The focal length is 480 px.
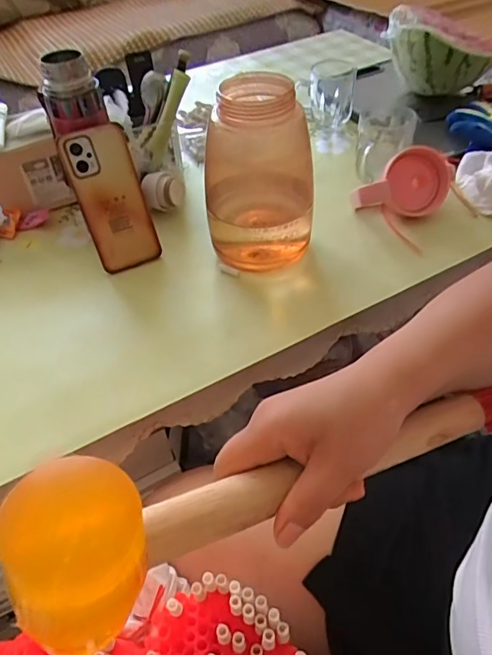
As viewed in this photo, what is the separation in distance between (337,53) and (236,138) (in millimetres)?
823

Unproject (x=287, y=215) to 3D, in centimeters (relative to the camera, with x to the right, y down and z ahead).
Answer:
(5.2, -14.0, 60.8)

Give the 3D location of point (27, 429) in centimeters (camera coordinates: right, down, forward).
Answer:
(-21.2, 9.9, 46.9)

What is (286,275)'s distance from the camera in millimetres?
588

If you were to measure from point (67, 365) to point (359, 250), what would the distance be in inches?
15.00

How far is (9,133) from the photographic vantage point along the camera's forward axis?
66.3cm

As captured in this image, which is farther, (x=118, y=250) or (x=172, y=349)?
(x=118, y=250)

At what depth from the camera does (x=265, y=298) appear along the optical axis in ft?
1.888

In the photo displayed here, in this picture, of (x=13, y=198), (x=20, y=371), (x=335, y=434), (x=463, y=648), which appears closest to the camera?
(x=335, y=434)

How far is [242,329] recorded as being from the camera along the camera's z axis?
543mm

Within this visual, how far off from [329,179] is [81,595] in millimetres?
673

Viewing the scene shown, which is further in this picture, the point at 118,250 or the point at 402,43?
the point at 402,43

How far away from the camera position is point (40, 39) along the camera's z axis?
4.939ft

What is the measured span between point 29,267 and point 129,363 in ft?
0.692

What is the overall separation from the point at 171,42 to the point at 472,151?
43.71 inches

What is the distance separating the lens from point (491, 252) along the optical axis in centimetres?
60.9

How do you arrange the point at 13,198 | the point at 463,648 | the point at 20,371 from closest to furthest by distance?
the point at 463,648 → the point at 20,371 → the point at 13,198

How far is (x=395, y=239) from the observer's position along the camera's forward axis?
625 mm

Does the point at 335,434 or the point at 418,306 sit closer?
the point at 335,434

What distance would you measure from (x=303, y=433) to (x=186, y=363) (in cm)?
26.9

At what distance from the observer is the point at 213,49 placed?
1492 mm

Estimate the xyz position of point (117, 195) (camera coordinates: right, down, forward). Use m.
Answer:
(-0.152, -0.157, 0.576)

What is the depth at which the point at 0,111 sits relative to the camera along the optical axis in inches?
27.12
